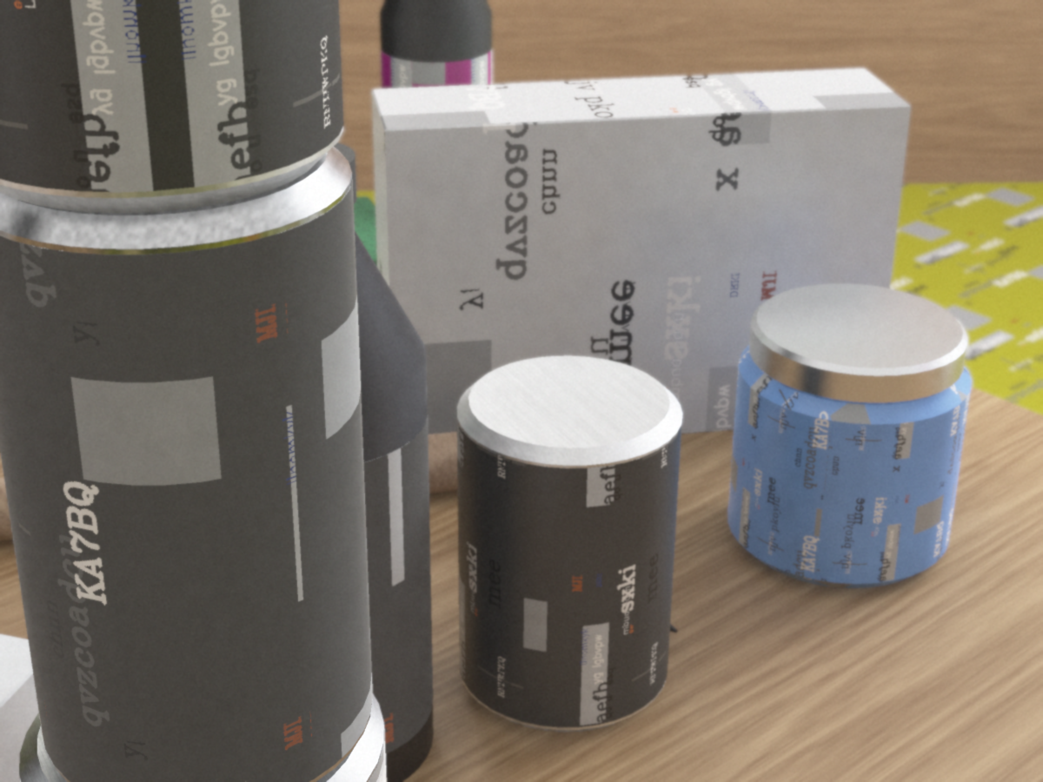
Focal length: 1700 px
(1) So how far away from us is the box at 628,218 in this picture?
Solution: 716mm
(2) Between the jar at 848,434 and the can at 566,540, what's the distance?
Solution: 138mm
(3) Need the closer of the can at 566,540 and the spot at pixel 20,341 to the camera.
Solution: the spot at pixel 20,341
(4) What distance separates the spot at pixel 172,56 from the camera?
Solution: 255mm
(5) Which object lies further away from the lens, the spot at pixel 116,342 or the jar at 848,434?
Solution: the jar at 848,434
